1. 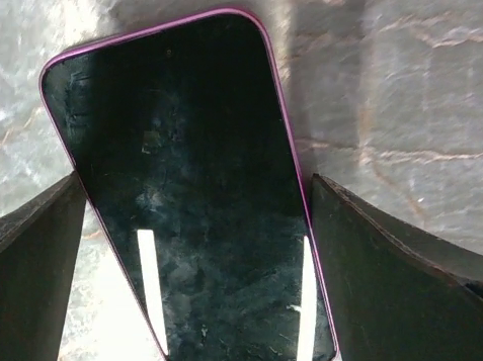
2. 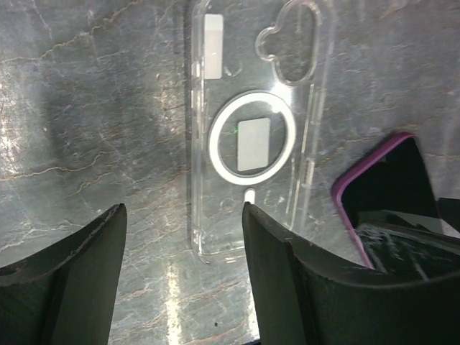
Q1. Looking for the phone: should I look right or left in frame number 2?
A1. right

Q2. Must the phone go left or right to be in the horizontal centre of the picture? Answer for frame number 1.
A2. right

